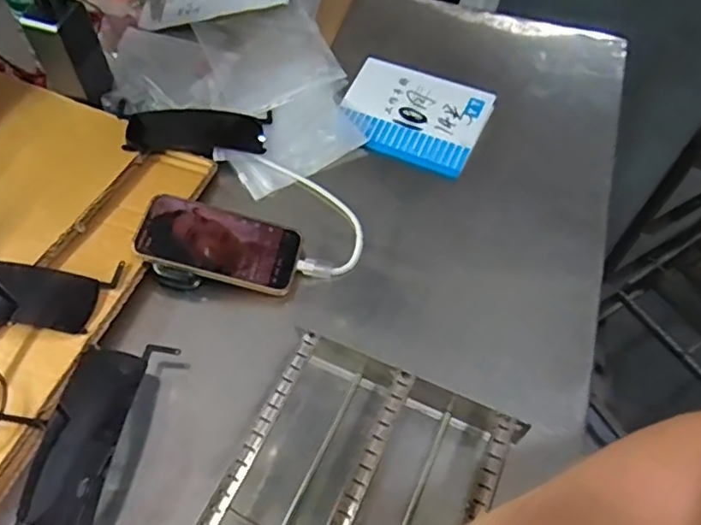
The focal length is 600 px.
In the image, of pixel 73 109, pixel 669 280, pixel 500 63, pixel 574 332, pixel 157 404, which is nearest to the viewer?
pixel 157 404

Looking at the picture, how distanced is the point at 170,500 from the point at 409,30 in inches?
27.55

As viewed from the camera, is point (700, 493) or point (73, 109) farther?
point (73, 109)

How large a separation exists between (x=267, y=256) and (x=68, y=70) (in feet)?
1.053

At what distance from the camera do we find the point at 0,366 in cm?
53.6

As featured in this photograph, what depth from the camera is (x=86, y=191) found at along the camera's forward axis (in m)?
0.637

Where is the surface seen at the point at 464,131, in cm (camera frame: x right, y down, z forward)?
(13.4, -15.5, 70.5)

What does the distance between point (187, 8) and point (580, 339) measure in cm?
63.6

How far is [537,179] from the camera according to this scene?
2.460 feet

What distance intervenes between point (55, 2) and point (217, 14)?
7.67 inches

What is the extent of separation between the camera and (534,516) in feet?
0.896

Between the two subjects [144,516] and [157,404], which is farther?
[157,404]

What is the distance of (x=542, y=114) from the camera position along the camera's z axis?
0.762 m

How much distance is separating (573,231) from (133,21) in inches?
24.46

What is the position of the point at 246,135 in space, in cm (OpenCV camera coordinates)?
(-13.3, -16.3, 77.3)

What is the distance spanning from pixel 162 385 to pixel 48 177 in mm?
264

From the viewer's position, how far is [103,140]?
67.1cm

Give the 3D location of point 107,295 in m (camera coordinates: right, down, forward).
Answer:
(-0.230, 0.031, 0.572)

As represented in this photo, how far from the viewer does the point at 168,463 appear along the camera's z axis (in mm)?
516

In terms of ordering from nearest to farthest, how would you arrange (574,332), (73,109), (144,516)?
(144,516)
(574,332)
(73,109)

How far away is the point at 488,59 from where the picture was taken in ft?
2.620

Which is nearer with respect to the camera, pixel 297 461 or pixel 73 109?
pixel 297 461

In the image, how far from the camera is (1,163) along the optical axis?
0.654 metres
